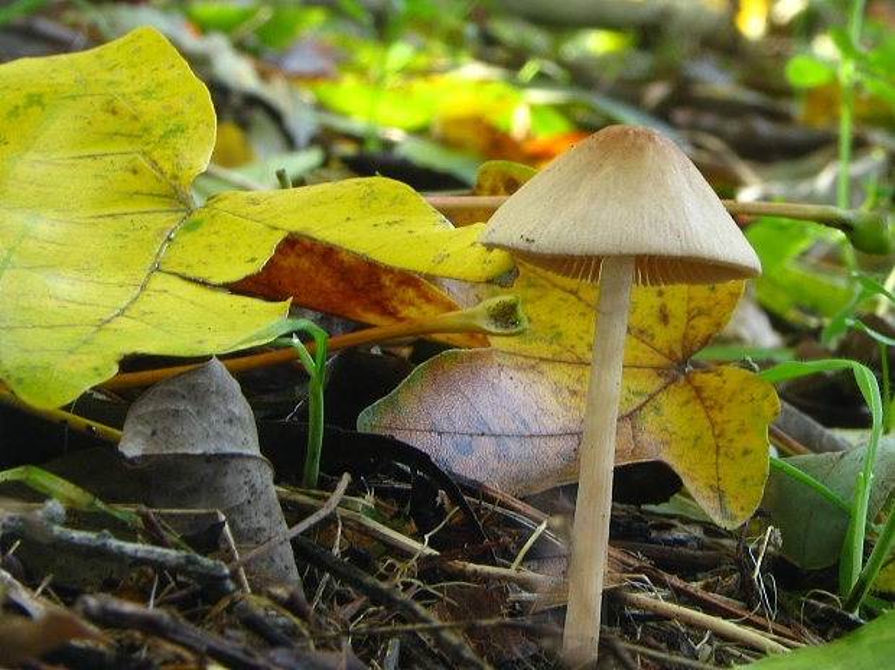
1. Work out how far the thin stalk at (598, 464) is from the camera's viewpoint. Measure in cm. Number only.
20.2
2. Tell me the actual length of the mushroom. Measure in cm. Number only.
7.6
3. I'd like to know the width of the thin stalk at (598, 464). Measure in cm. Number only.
0.5
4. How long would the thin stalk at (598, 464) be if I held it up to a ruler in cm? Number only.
5.9
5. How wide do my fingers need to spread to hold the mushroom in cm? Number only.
3.9
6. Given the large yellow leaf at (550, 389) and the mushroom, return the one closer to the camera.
mushroom
